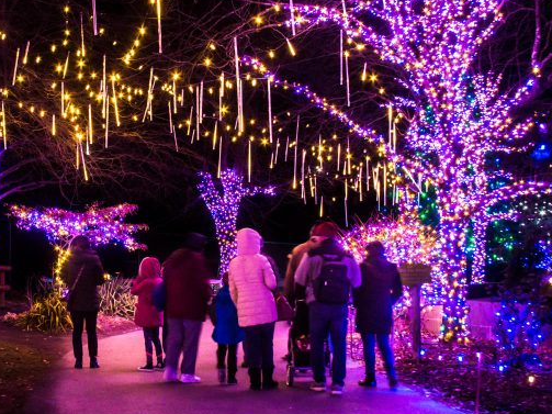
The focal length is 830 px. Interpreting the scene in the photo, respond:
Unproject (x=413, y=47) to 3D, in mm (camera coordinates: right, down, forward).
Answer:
(2551, -2960, 15512)

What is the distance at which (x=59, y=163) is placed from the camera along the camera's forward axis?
68.3 feet

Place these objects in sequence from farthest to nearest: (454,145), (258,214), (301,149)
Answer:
(258,214), (301,149), (454,145)

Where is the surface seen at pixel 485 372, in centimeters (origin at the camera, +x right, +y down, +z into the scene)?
(256, 202, 1020)

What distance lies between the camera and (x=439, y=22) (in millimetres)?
13028

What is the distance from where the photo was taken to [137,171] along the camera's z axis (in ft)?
86.1

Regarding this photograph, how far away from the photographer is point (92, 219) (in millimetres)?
21511

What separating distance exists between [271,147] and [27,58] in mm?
10772

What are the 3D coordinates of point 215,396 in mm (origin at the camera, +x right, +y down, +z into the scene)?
(-625, 1967, 8620)

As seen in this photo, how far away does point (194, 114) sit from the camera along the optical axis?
26065 millimetres

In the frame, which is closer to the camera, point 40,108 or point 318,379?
point 318,379

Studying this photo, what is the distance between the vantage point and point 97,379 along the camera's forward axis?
9.88m

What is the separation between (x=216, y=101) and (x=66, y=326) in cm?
1354

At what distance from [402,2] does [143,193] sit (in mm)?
18599

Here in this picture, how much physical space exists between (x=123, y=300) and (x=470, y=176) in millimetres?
8312

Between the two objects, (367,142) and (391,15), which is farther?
(367,142)

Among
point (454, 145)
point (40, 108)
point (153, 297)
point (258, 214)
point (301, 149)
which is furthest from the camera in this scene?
point (258, 214)

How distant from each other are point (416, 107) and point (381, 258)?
18.7 ft

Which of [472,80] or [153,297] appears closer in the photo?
[153,297]

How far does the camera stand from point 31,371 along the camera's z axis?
10.5 metres

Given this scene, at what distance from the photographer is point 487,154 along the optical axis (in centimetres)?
1885

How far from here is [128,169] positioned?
2503 centimetres

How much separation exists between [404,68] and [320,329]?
6.78 meters
